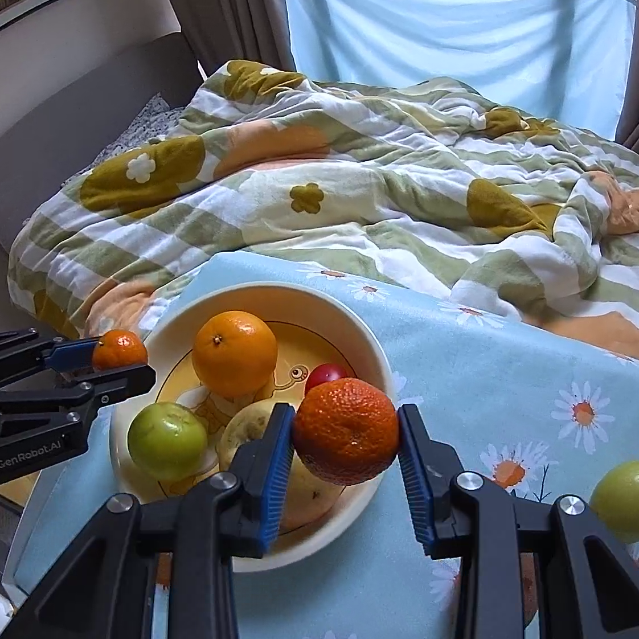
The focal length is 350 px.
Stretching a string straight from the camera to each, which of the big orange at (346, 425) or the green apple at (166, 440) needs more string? the green apple
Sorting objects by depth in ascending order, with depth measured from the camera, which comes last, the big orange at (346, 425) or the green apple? the green apple
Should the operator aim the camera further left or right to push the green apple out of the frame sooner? right
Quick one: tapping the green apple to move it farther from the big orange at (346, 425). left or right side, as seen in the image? right
